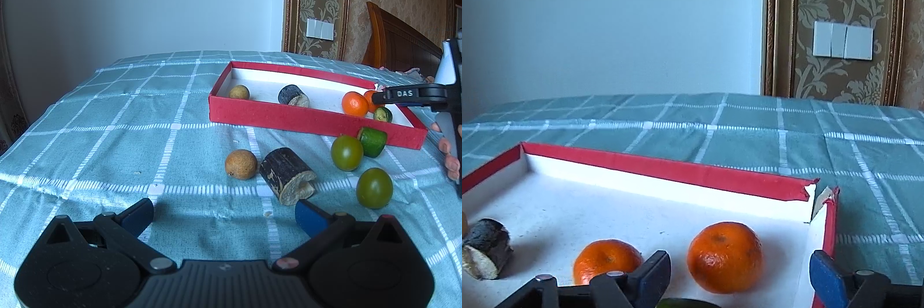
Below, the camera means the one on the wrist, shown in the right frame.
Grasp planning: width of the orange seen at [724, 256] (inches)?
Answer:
about 1.7 inches
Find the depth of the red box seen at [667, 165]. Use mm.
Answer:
about 264 millimeters
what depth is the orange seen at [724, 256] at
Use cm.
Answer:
about 17.4 centimeters
